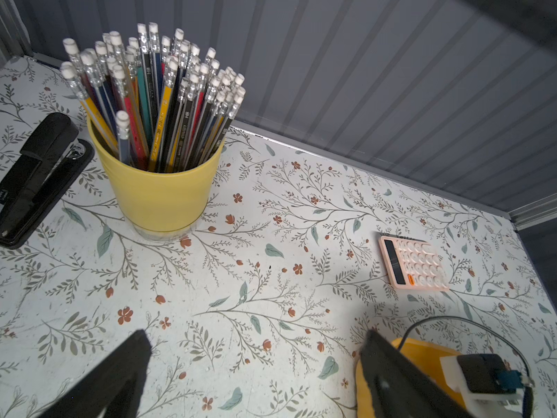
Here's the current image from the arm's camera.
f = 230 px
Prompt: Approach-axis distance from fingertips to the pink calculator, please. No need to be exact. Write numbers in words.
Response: Twenty-six centimetres

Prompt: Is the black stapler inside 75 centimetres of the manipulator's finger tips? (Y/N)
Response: Y

